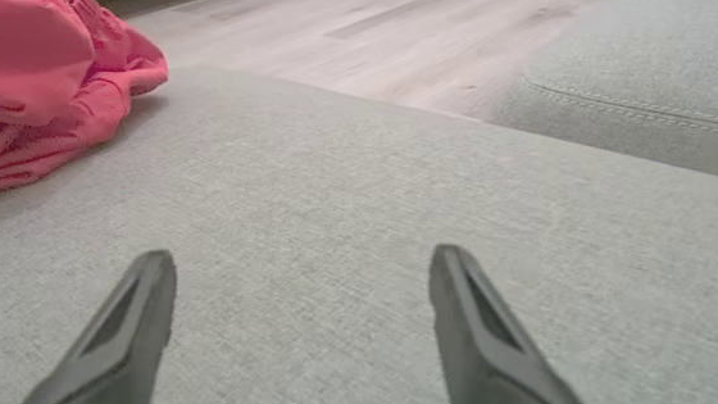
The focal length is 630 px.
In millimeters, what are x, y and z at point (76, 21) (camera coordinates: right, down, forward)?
(-133, -85, 287)

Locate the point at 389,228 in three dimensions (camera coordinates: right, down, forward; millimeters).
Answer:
(10, 10, 227)

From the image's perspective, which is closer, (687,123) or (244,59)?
(687,123)

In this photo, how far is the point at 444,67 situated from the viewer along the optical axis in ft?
5.098

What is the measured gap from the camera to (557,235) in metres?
0.220

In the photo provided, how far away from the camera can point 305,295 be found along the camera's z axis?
0.193m

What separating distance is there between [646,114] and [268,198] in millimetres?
300

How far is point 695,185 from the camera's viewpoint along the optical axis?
0.266m

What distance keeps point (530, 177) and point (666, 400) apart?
5.14 inches

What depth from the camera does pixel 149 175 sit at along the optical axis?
279 mm

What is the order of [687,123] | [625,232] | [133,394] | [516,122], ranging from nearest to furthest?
[133,394]
[625,232]
[687,123]
[516,122]

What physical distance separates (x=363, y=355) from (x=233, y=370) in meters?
0.035

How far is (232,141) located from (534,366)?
0.818 ft

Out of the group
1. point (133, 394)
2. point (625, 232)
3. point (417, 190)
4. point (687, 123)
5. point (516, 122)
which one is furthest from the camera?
point (516, 122)

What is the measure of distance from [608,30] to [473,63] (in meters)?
1.050

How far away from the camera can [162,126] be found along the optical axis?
1.108 ft

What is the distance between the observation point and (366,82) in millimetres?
1477

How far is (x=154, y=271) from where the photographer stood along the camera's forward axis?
0.316 feet

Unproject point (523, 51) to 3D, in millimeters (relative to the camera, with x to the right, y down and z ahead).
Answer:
(405, -373, 1632)

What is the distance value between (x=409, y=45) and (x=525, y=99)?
126.8cm

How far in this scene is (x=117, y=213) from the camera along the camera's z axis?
0.245 meters

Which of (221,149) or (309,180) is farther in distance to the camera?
(221,149)

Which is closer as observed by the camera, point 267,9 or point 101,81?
point 101,81
